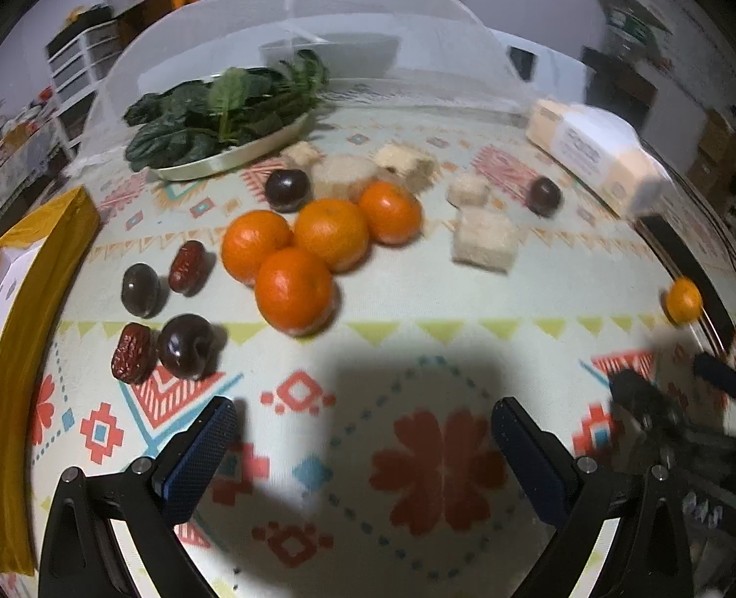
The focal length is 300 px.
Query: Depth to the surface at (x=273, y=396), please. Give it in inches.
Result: 4.5 inches
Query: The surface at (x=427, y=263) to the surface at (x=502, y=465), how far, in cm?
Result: 10.5 centimeters
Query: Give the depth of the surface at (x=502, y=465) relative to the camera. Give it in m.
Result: 0.098 meters
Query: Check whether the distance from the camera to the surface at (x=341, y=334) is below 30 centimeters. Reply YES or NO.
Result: YES
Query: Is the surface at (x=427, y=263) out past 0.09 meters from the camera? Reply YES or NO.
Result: YES
